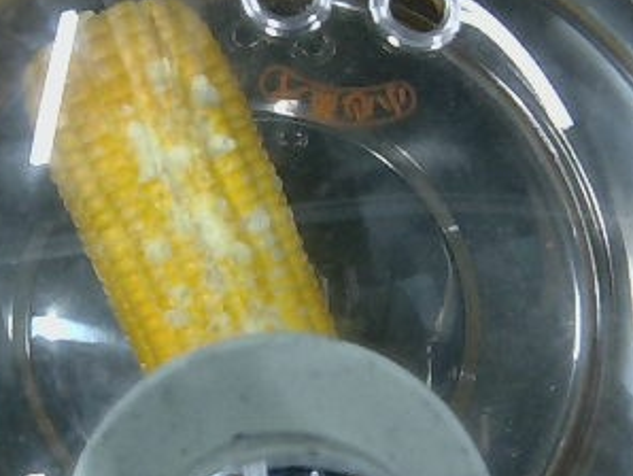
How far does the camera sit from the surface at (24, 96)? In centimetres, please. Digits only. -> 22.4
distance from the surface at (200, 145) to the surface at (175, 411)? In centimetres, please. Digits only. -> 9.1
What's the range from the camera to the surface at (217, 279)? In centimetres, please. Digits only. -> 23.2
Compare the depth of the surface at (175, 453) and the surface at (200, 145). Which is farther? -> surface at (200, 145)
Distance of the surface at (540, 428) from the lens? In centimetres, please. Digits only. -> 27.0
